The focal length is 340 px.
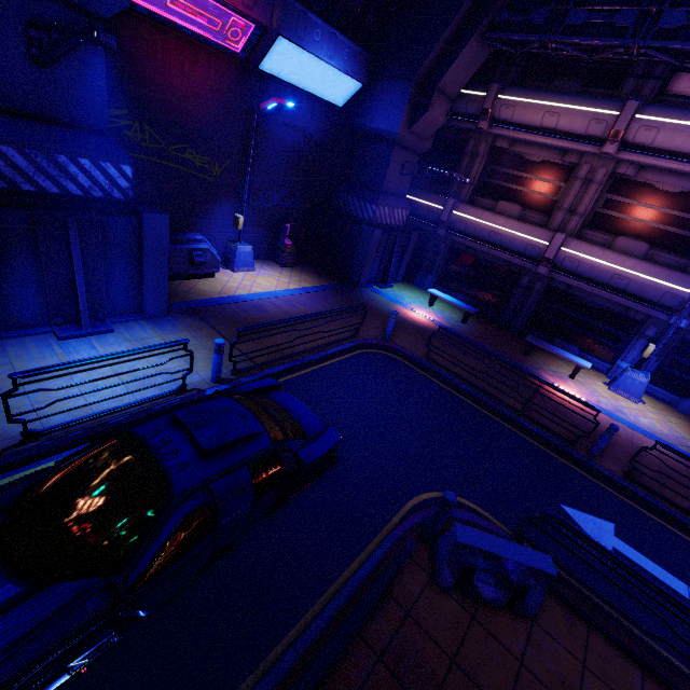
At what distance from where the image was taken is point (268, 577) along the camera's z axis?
4836 mm

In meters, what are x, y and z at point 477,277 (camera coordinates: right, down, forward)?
(6.79, -3.47, 17.75)

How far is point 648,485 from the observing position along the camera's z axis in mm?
8758

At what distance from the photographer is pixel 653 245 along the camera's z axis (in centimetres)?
1329

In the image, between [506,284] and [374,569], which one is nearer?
[374,569]

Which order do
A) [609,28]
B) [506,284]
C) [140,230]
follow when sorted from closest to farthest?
[140,230] < [609,28] < [506,284]

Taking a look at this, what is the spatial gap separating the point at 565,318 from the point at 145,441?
17081 millimetres

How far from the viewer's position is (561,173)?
577 inches

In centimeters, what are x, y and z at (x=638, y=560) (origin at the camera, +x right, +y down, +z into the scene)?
(583, 427, 685)

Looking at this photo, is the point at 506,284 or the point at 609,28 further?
the point at 506,284

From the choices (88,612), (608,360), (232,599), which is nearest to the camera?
(88,612)

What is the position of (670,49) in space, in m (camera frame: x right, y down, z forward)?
(9.29, -8.46, 9.86)

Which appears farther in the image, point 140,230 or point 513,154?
point 513,154

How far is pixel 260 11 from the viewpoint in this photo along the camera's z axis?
10.2 metres

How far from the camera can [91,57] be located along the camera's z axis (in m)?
6.77

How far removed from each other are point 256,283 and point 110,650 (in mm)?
11374

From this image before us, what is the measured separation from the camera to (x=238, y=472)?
167 inches

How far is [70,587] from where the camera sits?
125 inches

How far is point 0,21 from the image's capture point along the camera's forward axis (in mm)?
5785

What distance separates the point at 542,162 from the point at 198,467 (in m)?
17.7

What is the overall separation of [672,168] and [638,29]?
15.4 feet

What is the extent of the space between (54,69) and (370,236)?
35.9 feet

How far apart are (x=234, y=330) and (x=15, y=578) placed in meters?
7.32
